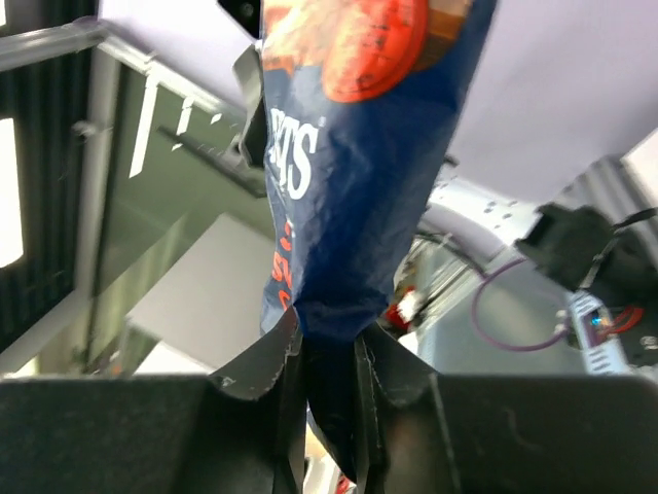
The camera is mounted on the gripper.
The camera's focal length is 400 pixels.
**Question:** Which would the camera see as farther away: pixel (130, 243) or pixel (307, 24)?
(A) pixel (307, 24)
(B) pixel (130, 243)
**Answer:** B

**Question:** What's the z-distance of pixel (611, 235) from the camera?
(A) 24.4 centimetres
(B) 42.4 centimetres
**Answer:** B

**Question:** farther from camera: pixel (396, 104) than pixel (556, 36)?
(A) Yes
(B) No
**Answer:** B

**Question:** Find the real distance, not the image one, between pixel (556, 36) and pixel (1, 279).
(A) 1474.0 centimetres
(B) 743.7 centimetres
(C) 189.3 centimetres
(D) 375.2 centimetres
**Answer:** D

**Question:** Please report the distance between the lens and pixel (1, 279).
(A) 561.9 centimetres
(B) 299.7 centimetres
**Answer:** B

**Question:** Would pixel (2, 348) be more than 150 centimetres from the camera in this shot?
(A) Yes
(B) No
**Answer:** A

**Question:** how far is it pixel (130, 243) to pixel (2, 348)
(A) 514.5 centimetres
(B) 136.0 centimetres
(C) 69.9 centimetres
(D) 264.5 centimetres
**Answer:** B

